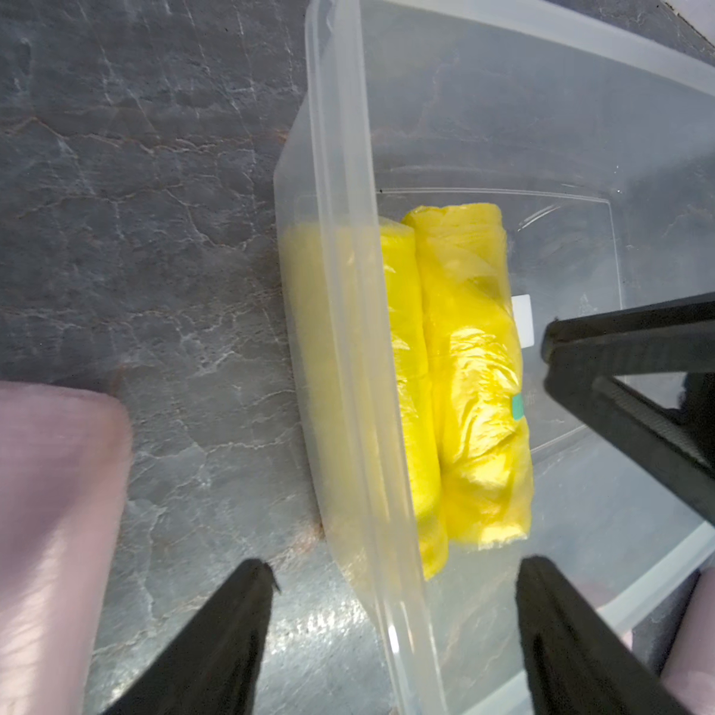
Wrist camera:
1. The pink roll at 711,656, relative to the gripper: left side or right side?
[a] left
[b] right
b
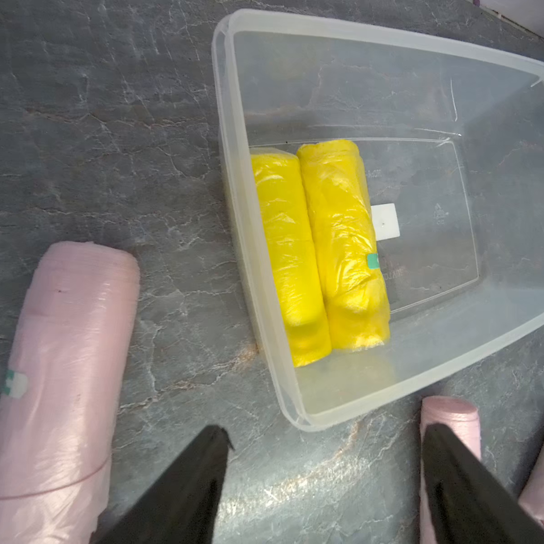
2. The pink roll at 40,501, relative to the gripper: left side or right side?
[a] left
[b] right
a
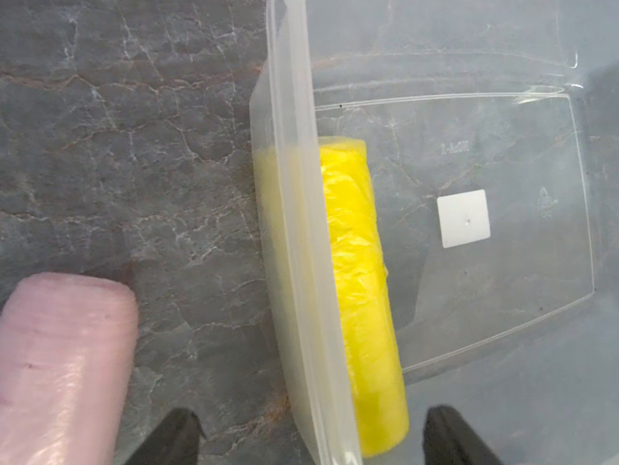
3. The small white label at 464,209, relative to the gripper: left side or right side?
[a] left
[b] right
b
